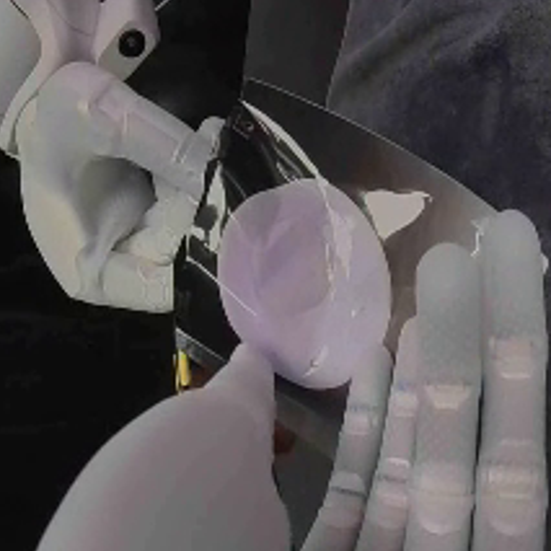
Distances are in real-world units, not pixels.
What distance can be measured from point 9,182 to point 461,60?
1.500 metres

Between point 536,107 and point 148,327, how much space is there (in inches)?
44.11

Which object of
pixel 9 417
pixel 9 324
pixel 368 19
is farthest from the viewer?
pixel 9 324

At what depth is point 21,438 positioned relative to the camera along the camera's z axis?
2.425ft

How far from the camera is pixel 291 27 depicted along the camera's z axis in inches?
15.57

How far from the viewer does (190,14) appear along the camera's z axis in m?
1.056

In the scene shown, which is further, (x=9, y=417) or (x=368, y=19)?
(x=9, y=417)

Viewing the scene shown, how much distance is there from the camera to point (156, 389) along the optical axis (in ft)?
3.026

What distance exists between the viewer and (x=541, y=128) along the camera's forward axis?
0.359ft

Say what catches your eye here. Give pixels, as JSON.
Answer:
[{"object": "foil packet", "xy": [381, 182]}]

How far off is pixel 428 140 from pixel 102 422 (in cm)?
90.7

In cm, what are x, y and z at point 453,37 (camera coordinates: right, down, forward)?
(8.4, -9.8, 15.2)

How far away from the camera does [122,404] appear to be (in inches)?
34.18

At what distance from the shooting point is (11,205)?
117.6 centimetres

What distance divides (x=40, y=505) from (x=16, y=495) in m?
0.073

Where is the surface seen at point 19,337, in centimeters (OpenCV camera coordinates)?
(-86.1, 11.4, 99.4)

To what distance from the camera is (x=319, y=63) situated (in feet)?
1.044

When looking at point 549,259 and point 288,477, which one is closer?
point 549,259
